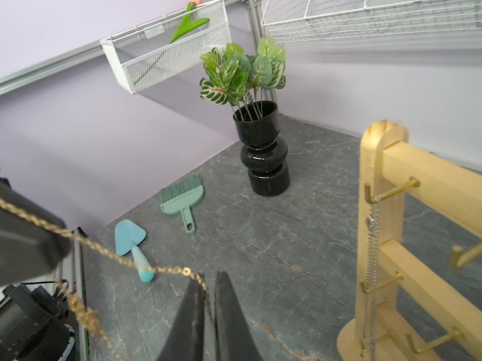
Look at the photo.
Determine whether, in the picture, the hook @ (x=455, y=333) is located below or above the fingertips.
Below.

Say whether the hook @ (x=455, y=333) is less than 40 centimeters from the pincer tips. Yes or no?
Yes.

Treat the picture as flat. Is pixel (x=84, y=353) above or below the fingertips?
Below.

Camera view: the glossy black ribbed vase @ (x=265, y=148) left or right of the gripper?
Right.

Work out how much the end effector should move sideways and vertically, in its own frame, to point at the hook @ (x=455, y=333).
15.2 centimeters right / 7.2 centimeters down.

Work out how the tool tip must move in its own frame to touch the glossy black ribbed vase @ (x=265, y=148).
11.7 centimeters right / 12.5 centimeters down / 38.1 centimeters forward.

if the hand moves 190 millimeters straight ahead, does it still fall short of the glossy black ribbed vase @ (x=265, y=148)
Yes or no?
Yes.

